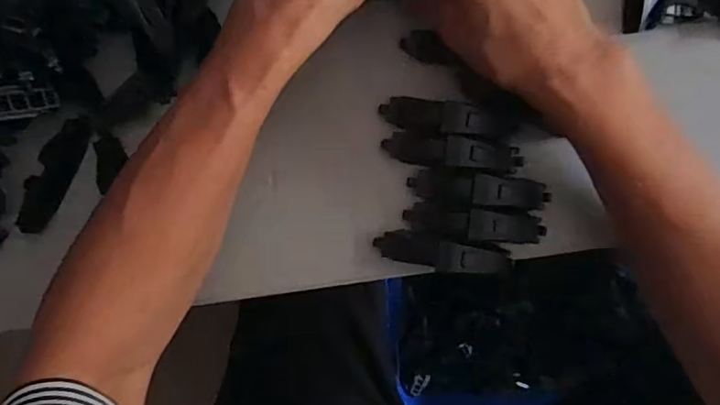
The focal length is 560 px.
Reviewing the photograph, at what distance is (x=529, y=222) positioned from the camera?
1.091 ft

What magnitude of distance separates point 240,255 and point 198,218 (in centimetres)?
7.3

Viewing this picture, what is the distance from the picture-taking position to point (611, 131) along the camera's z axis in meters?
0.270

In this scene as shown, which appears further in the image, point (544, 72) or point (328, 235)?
point (328, 235)

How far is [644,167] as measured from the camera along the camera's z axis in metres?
0.268

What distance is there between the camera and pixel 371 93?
0.342m

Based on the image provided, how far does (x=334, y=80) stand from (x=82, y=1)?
147 mm

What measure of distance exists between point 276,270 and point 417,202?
97 millimetres

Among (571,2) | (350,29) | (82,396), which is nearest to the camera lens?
(82,396)

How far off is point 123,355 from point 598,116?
0.258 meters

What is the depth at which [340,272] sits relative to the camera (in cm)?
34.8

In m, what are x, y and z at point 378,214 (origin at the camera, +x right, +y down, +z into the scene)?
(0.012, 0.008, 0.345)

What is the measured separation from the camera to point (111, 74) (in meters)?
0.355

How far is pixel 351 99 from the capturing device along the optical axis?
344 millimetres

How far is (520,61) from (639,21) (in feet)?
0.334

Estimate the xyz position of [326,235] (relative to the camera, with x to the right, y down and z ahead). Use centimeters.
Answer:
(-2.1, 2.1, 35.0)

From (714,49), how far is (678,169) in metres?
0.116

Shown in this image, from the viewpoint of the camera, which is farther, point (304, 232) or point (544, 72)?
point (304, 232)

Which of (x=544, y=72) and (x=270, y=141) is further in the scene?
(x=270, y=141)

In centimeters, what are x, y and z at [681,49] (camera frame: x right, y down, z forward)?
(19.2, -9.1, 33.4)

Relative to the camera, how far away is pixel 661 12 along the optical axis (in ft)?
1.065

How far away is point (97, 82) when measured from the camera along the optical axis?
14.01 inches

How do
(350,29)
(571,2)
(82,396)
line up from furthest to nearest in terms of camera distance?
(350,29)
(571,2)
(82,396)
